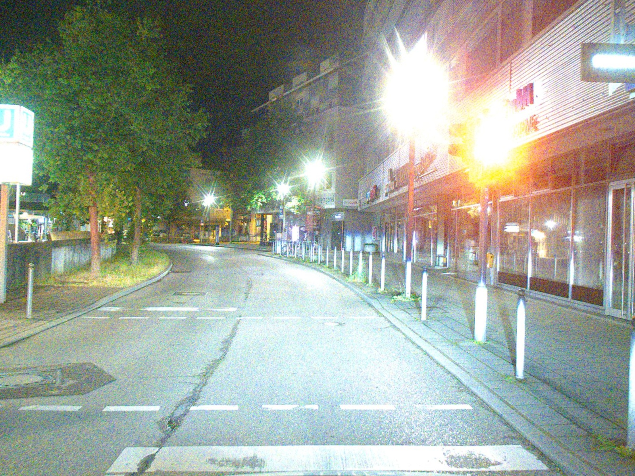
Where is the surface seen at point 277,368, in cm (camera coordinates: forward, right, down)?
(748, -47, 145)

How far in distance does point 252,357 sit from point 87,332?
341 centimetres

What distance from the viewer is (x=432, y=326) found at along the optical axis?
1065cm

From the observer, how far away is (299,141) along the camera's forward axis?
4900 centimetres

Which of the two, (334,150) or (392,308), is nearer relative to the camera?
(392,308)

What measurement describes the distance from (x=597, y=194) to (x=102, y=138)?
41.7 feet

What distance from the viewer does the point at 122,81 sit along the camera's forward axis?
16.8 m

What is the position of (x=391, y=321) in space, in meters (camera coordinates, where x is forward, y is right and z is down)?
(11.50, 1.33, 1.42)

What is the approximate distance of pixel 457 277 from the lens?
72.8ft

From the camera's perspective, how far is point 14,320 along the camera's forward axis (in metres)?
10.8

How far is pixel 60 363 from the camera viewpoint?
24.8 ft

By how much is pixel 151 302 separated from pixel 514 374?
942 cm

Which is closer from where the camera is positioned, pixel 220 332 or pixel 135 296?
pixel 220 332

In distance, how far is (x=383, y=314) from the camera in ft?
40.5

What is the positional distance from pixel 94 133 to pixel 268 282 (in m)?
6.80

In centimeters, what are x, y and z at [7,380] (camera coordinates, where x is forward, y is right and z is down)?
(671, -324, 143)

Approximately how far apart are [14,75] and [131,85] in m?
2.73

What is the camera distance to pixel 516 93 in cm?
1341

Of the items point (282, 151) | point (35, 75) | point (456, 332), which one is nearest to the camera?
point (456, 332)

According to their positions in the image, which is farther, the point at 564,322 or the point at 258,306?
the point at 258,306

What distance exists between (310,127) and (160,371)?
49.3m

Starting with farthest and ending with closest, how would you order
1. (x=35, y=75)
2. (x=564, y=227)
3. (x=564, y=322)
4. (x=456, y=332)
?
(x=35, y=75), (x=564, y=227), (x=564, y=322), (x=456, y=332)

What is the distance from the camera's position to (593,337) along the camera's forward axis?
9.36 metres
